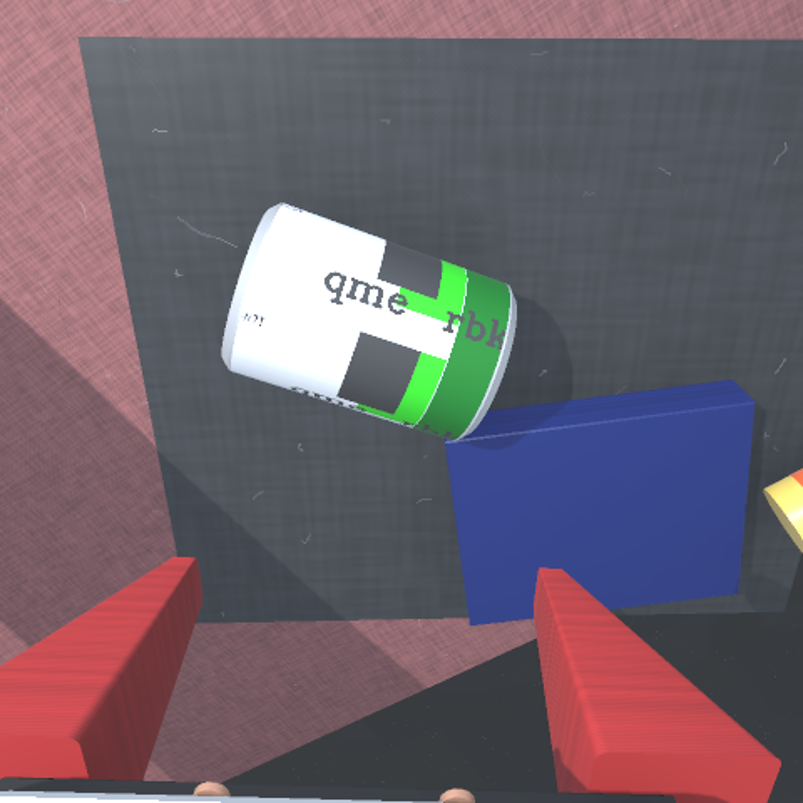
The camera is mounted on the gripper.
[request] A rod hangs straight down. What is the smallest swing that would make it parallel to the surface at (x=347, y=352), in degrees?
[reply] about 90 degrees
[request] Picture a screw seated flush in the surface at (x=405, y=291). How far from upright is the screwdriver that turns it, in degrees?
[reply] about 47 degrees
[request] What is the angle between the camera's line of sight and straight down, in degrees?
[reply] about 26 degrees
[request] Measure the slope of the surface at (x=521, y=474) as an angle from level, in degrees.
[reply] about 0 degrees
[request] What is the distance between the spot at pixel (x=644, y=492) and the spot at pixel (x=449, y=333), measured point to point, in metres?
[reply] about 0.15 metres
